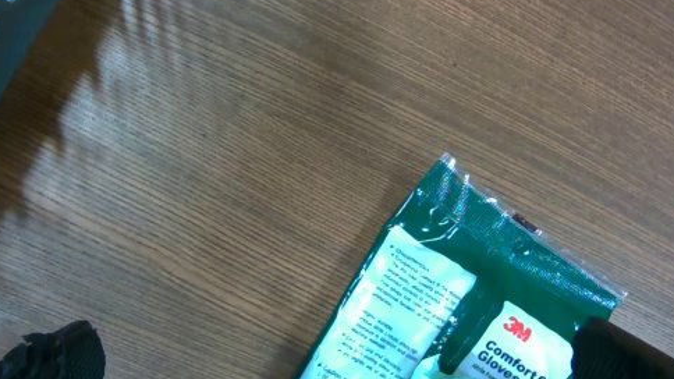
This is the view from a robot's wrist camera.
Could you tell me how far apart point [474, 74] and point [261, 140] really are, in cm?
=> 12.5
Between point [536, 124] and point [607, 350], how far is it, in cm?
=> 20.1
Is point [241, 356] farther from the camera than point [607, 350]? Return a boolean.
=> True
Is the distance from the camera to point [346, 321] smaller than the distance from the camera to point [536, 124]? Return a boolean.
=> True
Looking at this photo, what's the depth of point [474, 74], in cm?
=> 25.4
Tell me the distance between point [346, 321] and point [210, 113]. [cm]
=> 12.5
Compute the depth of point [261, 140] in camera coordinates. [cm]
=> 23.5
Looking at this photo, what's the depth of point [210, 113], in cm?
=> 23.2
